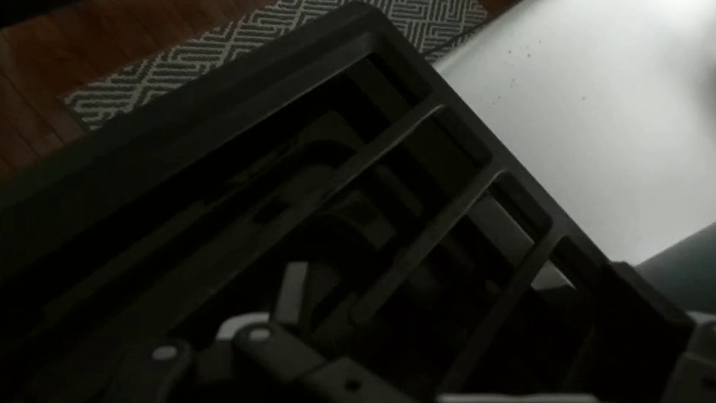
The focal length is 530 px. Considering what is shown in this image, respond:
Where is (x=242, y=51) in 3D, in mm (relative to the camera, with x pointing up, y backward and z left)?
(433, -1547, 332)

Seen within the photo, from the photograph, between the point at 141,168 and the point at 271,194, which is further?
the point at 271,194

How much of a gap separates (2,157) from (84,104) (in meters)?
0.218

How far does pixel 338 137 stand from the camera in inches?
12.07

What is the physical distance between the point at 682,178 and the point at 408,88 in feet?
0.941

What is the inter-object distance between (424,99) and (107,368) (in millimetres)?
205

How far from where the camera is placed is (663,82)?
504 millimetres

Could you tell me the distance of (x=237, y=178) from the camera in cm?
27.0

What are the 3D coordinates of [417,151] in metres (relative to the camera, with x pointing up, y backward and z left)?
(0.029, -0.305, -0.034)

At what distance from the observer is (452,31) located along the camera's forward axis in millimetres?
1992

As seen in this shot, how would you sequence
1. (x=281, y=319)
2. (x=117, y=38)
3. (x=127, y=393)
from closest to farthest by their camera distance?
(x=127, y=393) < (x=281, y=319) < (x=117, y=38)

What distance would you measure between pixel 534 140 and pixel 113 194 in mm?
286

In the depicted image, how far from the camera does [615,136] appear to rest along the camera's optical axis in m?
0.430

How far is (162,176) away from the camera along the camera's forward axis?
218mm

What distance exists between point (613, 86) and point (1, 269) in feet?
1.503

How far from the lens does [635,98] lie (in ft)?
1.537

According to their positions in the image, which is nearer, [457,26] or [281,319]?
[281,319]

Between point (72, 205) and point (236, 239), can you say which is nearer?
point (72, 205)

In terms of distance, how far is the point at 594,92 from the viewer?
44.4cm

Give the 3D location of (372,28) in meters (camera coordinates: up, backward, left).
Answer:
(0.098, -0.306, -0.008)

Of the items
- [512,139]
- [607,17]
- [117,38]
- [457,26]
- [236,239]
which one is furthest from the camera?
[457,26]

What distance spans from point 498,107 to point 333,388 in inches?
12.76

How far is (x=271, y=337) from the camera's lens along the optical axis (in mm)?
114
